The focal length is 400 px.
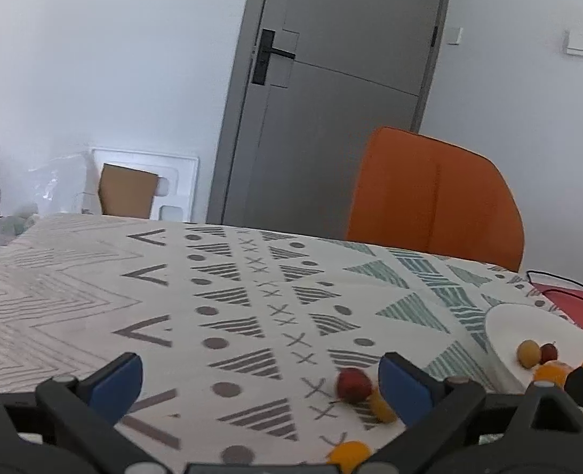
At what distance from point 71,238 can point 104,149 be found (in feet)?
4.201

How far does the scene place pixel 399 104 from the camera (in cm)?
168.2

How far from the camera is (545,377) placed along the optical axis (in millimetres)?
273

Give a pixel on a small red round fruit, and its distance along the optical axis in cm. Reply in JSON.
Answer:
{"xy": [353, 385], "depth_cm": 24.4}

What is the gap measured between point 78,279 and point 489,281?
20.52 inches

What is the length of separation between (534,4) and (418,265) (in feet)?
3.965

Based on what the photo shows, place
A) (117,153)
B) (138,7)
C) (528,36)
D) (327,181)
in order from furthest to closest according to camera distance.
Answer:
(327,181) → (117,153) → (138,7) → (528,36)

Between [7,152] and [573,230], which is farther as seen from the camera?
[7,152]

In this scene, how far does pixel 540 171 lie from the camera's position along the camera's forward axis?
1042 mm

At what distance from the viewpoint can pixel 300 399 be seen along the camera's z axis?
240 millimetres

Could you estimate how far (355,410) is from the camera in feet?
0.798

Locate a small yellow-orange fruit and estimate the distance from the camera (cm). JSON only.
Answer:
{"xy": [350, 454], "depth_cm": 19.1}

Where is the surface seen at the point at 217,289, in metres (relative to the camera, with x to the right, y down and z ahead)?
(-0.065, 0.046, 0.344)

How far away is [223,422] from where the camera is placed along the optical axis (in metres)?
0.206

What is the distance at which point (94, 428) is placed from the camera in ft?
0.215

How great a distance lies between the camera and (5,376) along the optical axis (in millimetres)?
184

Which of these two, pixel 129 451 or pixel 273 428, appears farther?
pixel 273 428

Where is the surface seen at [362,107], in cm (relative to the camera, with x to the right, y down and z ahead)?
(31.5, -56.5, 165.1)

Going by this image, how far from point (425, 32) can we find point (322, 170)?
0.824 metres
